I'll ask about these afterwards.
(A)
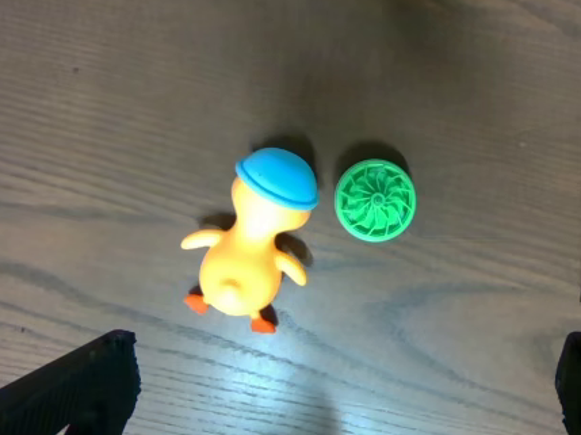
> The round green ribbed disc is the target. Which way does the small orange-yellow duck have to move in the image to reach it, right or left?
right
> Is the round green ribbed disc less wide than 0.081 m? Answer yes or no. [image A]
Yes
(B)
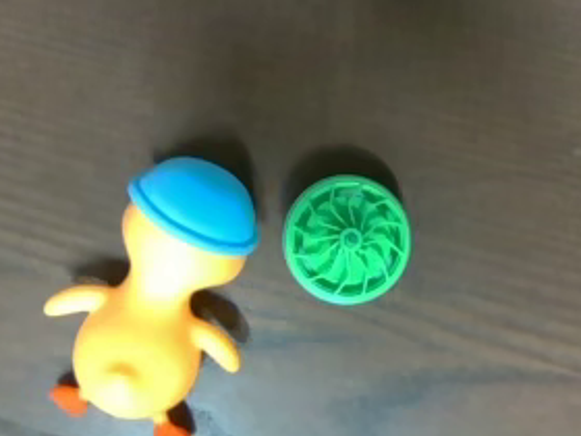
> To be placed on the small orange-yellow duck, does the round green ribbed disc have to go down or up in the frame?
down
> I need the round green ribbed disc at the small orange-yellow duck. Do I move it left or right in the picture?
left
